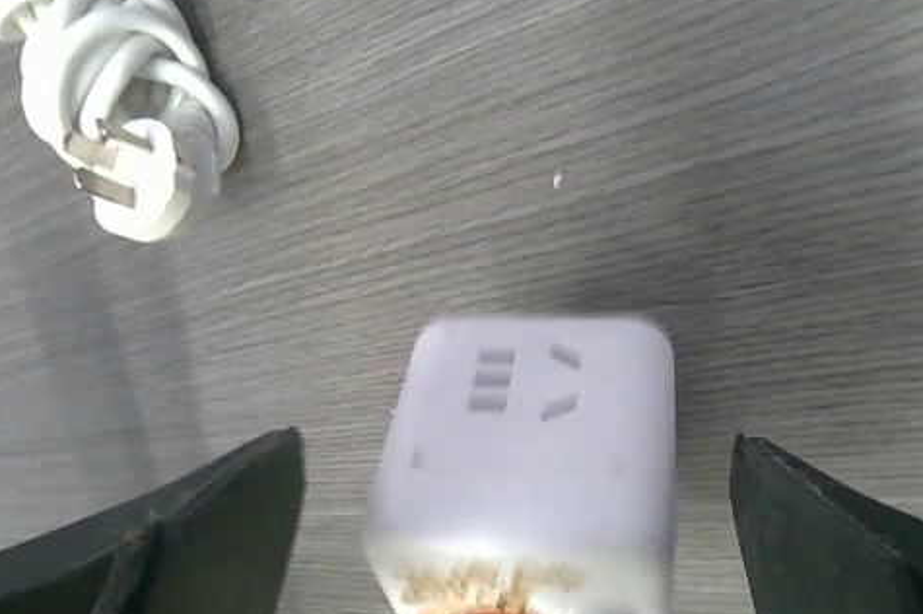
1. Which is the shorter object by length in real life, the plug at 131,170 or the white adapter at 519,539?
plug
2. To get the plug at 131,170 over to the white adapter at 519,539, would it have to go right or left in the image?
right
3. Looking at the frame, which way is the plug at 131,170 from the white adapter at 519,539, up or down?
up
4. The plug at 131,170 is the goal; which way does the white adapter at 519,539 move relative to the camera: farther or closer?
farther
